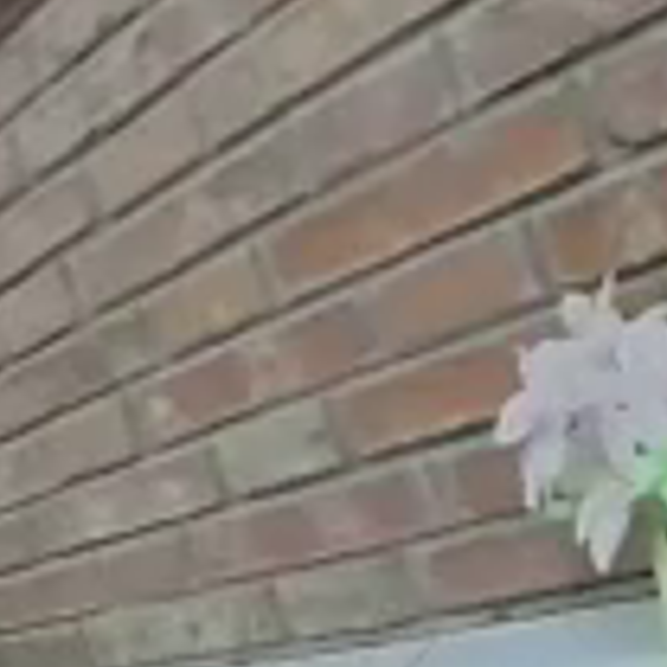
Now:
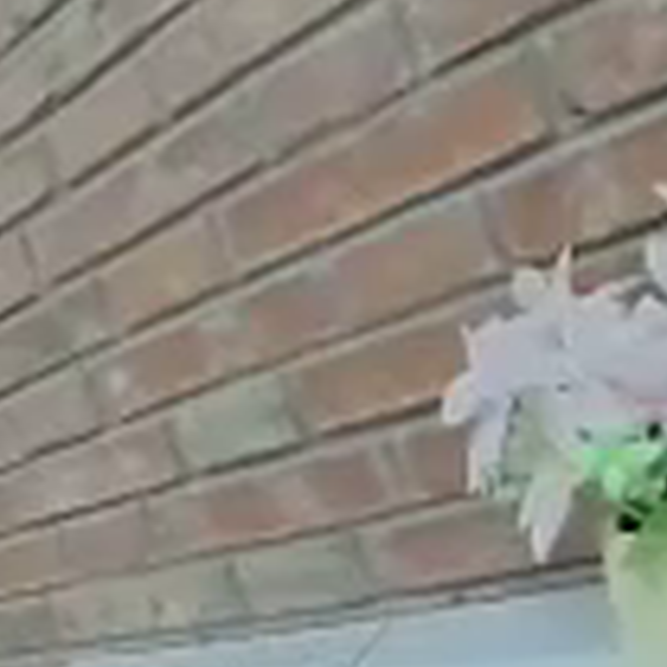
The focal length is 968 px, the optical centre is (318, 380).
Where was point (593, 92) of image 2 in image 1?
[633, 124]
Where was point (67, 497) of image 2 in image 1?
[105, 523]
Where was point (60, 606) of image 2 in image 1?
[95, 631]
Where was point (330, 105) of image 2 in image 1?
[374, 138]
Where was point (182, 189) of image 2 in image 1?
[226, 220]
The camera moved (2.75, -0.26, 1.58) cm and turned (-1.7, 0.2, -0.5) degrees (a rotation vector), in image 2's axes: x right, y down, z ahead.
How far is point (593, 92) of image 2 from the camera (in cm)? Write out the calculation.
Match in image 1: (633, 124)
Lens distortion: too large to triangulate
Estimated depth ≈ 47.9 cm
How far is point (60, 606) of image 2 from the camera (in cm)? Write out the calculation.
Match in image 1: (95, 631)
Lens distortion: too large to triangulate
Estimated depth ≈ 86.9 cm
